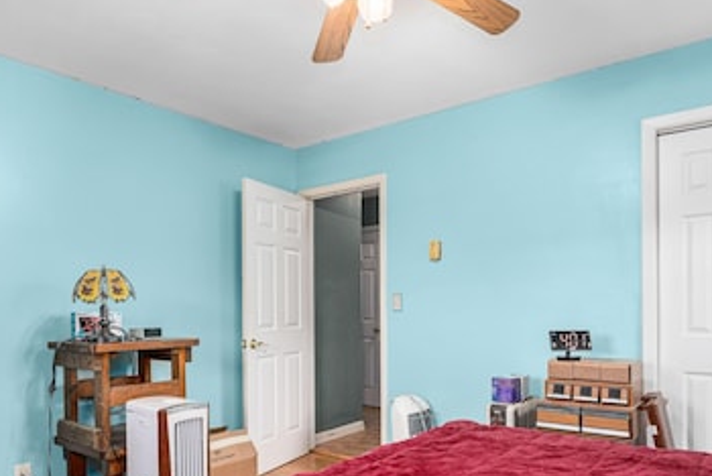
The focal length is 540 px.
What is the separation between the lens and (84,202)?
3215mm

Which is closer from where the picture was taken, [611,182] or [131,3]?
[131,3]

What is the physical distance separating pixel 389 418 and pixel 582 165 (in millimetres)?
2071

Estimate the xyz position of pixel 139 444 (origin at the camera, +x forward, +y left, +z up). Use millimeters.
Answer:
(2644, 1083, -1039)

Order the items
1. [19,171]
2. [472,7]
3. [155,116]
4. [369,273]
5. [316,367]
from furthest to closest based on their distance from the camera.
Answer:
[369,273] → [316,367] → [155,116] → [19,171] → [472,7]

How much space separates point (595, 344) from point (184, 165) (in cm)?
285

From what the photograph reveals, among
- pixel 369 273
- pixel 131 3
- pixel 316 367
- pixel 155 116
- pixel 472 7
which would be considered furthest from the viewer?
pixel 369 273

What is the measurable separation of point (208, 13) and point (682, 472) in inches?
101

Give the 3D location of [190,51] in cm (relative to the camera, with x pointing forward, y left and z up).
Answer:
(294, 86, 95)

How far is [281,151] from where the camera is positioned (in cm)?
454

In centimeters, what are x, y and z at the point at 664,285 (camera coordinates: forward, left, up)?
(287, -165, -27)

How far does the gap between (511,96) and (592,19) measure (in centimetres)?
87

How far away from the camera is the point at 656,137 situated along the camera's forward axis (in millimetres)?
2992

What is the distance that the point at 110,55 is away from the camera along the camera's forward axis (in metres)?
2.98

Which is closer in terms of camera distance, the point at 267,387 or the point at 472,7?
the point at 472,7

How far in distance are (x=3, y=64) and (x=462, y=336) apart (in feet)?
10.0

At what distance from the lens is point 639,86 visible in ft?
9.96

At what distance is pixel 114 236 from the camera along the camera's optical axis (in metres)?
3.33

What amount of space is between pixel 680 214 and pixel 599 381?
0.99 m

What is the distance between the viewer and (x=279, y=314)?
4104mm

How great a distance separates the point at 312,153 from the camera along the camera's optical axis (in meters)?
4.54

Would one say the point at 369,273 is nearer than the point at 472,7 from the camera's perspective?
No

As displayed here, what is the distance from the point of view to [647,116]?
299 cm
